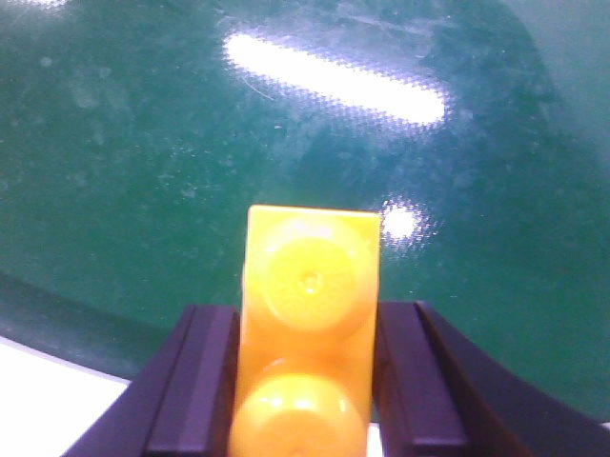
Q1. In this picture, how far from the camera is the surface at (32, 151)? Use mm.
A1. Roughly 306 millimetres

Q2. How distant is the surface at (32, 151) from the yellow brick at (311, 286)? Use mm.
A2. Roughly 277 millimetres

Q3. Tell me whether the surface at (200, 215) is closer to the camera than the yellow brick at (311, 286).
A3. No

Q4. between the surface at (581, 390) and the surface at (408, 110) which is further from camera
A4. The surface at (408, 110)

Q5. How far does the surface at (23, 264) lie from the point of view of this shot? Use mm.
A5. Roughly 279 millimetres

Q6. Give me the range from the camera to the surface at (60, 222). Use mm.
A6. Roughly 289 millimetres

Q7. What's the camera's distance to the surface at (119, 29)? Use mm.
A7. Roughly 343 millimetres

